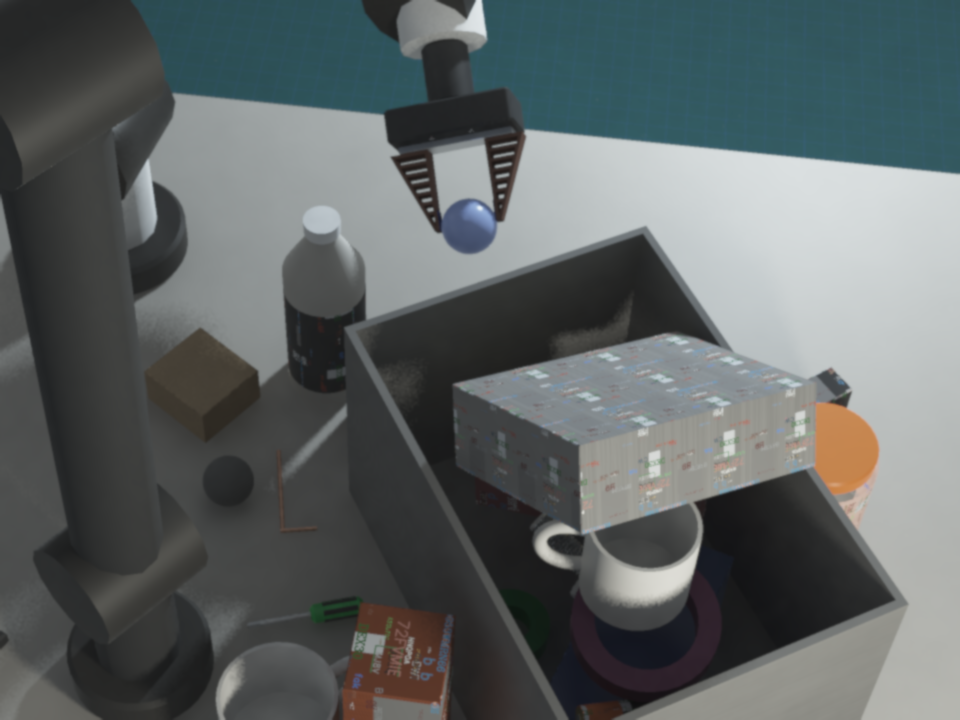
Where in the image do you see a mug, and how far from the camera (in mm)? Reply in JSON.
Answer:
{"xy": [635, 546], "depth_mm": 1410}

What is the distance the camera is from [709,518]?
1.579 m

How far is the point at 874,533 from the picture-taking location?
5.284 feet

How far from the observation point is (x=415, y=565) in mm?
1481

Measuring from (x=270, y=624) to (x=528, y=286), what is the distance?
0.339 m

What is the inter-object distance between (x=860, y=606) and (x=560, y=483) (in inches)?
10.06

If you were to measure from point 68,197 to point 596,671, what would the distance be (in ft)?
1.832

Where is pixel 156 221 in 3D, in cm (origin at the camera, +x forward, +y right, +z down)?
(174.9, -29.6, -12.7)

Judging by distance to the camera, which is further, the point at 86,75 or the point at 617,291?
the point at 617,291

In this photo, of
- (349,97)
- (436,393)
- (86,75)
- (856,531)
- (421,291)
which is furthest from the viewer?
(349,97)

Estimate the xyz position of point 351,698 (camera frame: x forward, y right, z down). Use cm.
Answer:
(130.9, -8.8, 23.2)

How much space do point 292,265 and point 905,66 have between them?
1954mm

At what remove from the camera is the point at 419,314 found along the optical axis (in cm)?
146.3

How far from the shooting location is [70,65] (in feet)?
3.117

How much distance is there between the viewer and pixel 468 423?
4.487 feet

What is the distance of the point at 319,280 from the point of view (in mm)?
1555

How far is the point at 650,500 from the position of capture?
129.2 cm

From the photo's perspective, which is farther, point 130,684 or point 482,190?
point 482,190
